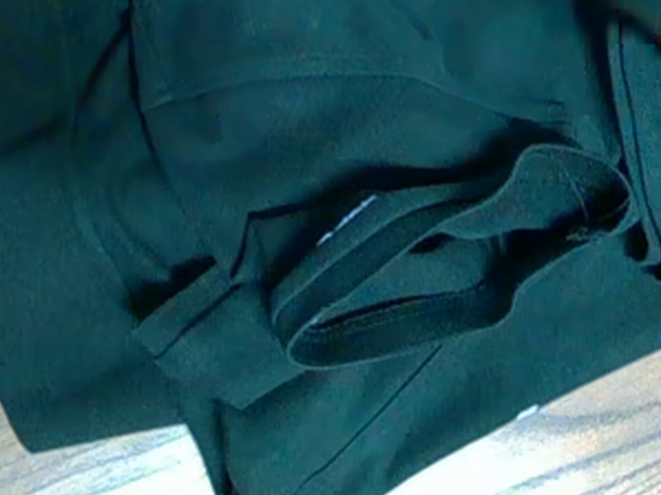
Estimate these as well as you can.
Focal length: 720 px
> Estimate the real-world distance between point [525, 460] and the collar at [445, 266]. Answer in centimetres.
Roughly 9.5 centimetres.
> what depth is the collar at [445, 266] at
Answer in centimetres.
The depth is 28.9 centimetres.
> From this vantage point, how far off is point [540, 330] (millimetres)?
I'd estimate 306 millimetres.
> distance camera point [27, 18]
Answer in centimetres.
About 28.2 centimetres from the camera.
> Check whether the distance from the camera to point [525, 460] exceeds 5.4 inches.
yes
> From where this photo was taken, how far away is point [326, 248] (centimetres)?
Around 25.6 centimetres.
